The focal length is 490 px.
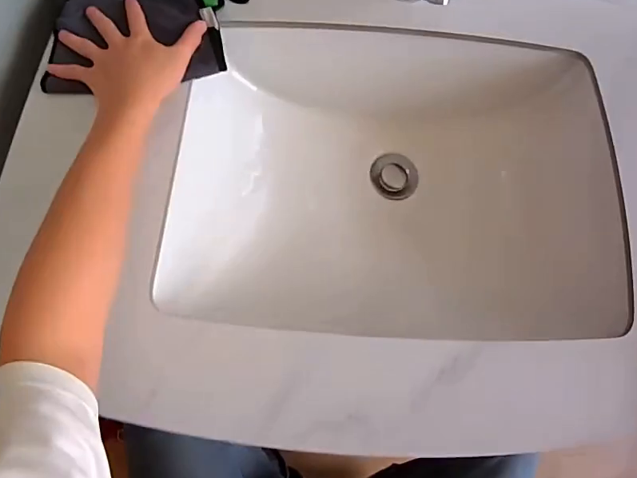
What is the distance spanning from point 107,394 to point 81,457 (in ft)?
0.391

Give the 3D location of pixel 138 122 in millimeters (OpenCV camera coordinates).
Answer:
(-146, -95, 375)

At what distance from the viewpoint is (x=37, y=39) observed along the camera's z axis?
17.79 inches

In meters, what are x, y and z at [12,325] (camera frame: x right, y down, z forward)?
(-0.192, 0.062, 0.270)

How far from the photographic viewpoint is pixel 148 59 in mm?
408

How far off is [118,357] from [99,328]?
0.048 m

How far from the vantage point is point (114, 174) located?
0.348 meters

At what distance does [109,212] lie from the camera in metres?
0.340

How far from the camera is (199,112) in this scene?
451 mm

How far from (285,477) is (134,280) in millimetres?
574

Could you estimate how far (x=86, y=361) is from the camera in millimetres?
292

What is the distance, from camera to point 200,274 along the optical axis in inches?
16.27

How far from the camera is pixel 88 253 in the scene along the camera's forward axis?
0.320m

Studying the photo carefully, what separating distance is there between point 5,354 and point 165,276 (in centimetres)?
16.1

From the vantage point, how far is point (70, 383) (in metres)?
0.251

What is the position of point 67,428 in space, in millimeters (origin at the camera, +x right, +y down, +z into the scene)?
(-130, 110, 233)
